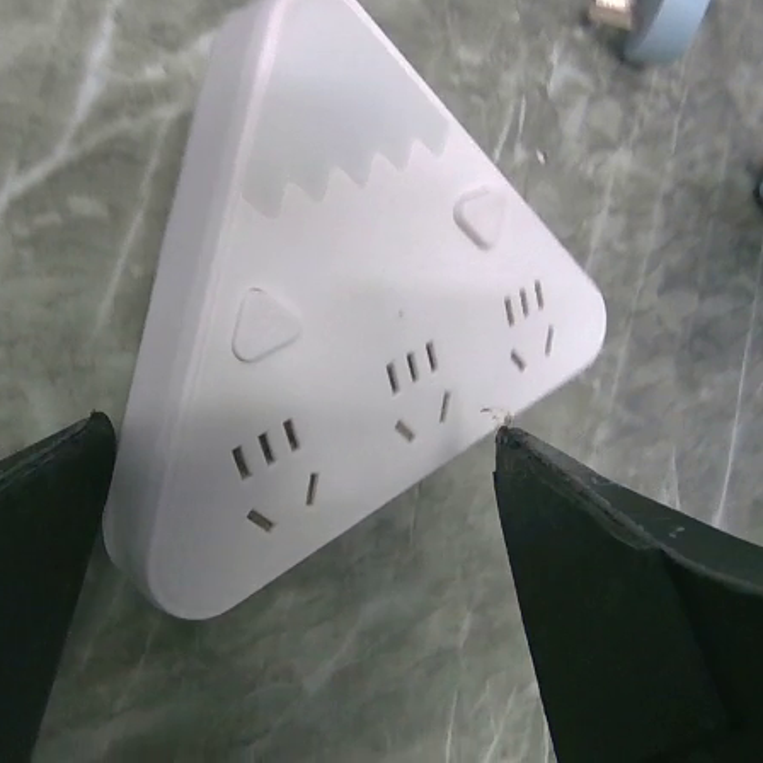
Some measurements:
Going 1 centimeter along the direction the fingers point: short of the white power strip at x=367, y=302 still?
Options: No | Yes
Yes
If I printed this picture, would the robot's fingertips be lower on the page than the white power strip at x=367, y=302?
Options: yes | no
yes
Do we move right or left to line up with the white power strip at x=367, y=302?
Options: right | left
right
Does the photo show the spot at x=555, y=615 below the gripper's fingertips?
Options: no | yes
yes
